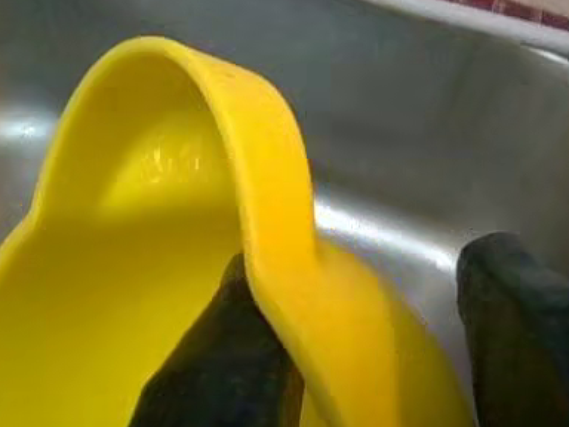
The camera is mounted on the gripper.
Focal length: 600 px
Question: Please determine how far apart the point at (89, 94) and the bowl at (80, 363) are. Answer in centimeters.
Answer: My estimate is 6.2 cm.

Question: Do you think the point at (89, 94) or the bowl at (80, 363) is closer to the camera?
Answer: The point at (89, 94), it seems.

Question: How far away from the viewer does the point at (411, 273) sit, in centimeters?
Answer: It's about 34.2 cm away.

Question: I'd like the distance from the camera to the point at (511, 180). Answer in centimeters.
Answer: Roughly 29.3 cm.

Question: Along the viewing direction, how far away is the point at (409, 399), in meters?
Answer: Depth: 0.070 m.

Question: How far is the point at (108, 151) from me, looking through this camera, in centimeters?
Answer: Close to 11.3 cm.

